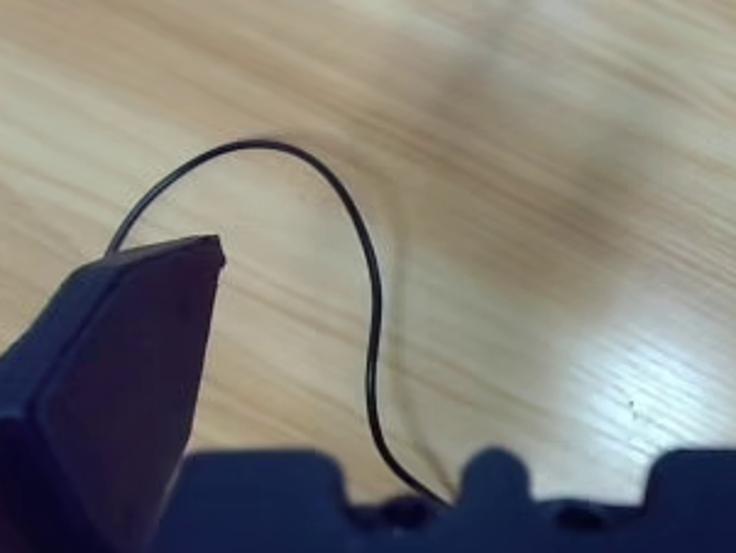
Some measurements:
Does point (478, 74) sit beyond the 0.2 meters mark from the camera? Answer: Yes
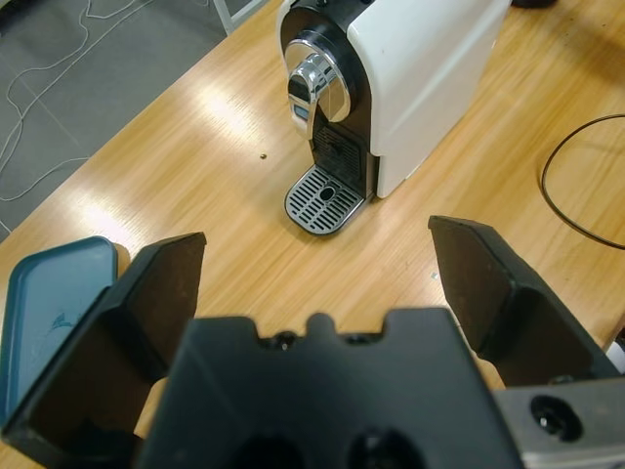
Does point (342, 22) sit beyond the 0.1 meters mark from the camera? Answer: Yes
